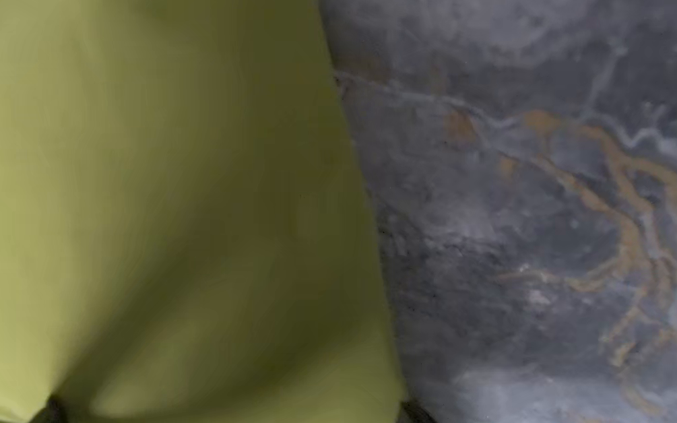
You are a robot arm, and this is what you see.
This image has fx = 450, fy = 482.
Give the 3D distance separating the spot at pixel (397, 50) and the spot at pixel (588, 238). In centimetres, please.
I get 5.5 cm.
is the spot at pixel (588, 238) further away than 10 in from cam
no
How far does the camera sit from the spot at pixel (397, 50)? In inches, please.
It's about 4.0 in away.
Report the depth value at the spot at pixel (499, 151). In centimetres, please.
The camera is 10.7 cm from the spot at pixel (499, 151).
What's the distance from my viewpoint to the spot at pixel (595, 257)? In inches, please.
I'd estimate 4.4 in.
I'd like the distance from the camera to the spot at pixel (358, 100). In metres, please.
Its depth is about 0.105 m.
